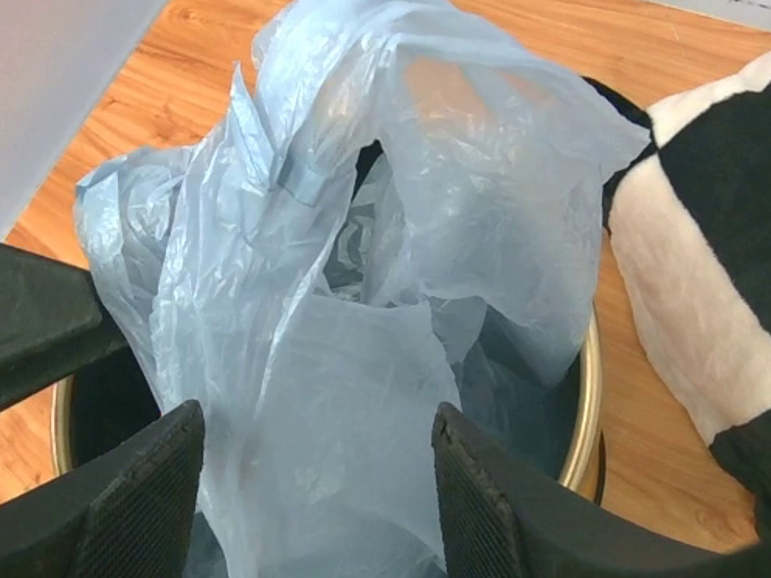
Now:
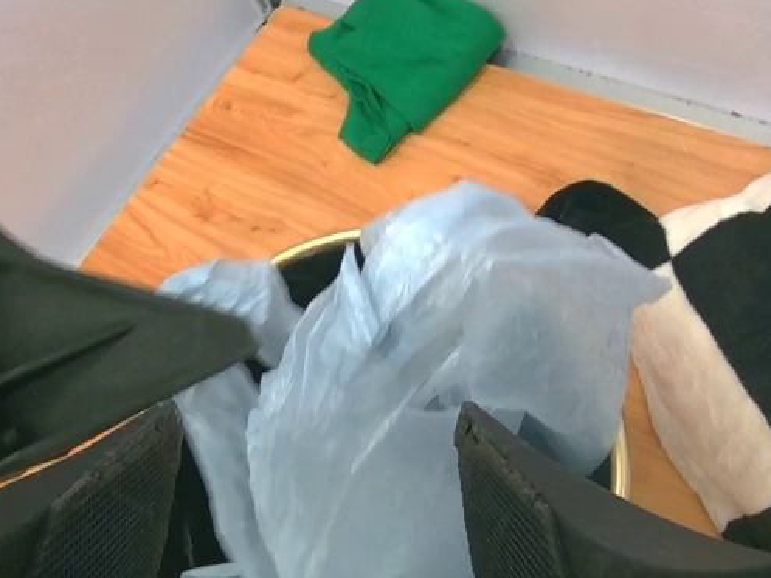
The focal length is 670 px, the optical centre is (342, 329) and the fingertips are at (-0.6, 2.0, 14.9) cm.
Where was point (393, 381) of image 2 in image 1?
[308, 227]
